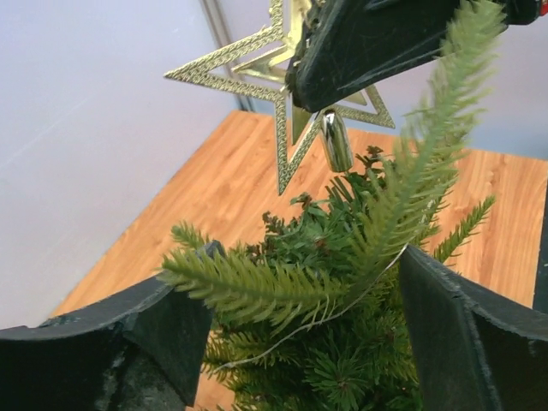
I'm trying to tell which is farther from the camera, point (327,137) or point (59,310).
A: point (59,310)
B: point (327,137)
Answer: A: point (59,310)
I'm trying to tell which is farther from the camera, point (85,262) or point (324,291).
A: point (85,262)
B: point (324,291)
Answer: A: point (85,262)
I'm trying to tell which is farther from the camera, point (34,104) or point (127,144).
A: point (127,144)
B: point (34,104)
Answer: A: point (127,144)
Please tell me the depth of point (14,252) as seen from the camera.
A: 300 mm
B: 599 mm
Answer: B: 599 mm
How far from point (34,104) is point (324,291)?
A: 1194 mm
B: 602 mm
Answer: B: 602 mm
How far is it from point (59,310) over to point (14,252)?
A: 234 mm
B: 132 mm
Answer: B: 132 mm
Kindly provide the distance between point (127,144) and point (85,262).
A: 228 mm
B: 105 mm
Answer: A: 228 mm
